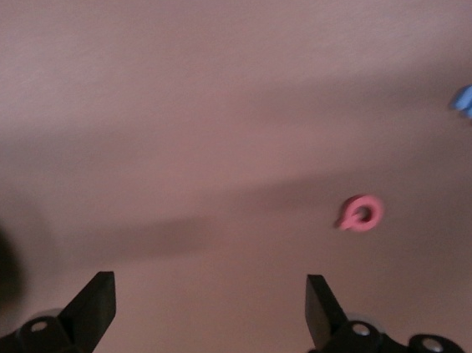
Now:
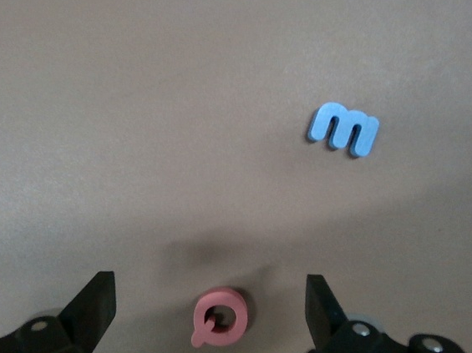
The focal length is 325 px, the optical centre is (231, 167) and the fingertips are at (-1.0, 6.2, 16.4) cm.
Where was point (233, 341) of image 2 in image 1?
[371, 227]
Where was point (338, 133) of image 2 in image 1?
out of view
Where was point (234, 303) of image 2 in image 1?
[377, 204]
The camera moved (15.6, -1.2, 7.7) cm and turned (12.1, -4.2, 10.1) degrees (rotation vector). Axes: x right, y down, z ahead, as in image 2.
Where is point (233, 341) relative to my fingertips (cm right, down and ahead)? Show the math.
Match in image 1: (371, 227)
Lens distortion: small
Corrected for the turn = (371, 227) rotated by (-12.1, 4.2, -10.1) degrees = (425, 274)
Shift in x = 425 - 233 = 192 px
Pixels from centre = 425 - 231 = 194 px
Depth = (focal length * move right - pixels from centre * move ahead) / shift = (325 * 15.6 - 194 * 7.7) / 192 = (5070 - 1493.8) / 192 = 3576.2 / 192 = 18.6 cm
Right of the camera = (x - centre x) * depth / focal length = (233 - 231) * 18.6 / 325 = 0.1 cm
Down from the camera = (y - centre y) * depth / focal length = (341 - 167) * 18.6 / 325 = 10.0 cm
Offset = (right, down, depth) - fingertips = (0.1, 10.0, 18.6) - (-1.0, 6.2, 16.4) = (1.1, 3.8, 2.2) cm
Between the fingers? no
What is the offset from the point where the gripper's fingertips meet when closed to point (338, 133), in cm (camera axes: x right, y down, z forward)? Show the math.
Match in image 1: out of view, so can't triangulate
Estimated depth ≈ 18.7 cm
Right of the camera = (x - centre x) * depth / focal length = (338 - 231) * 18.7 / 325 = 6.2 cm
Down from the camera = (y - centre y) * depth / focal length = (133 - 167) * 18.7 / 325 = -2.0 cm
Offset = (right, down, depth) - fingertips = (6.2, -2.0, 18.7) - (-1.0, 6.2, 16.4) = (7.2, -8.2, 2.3) cm
Between the fingers? no
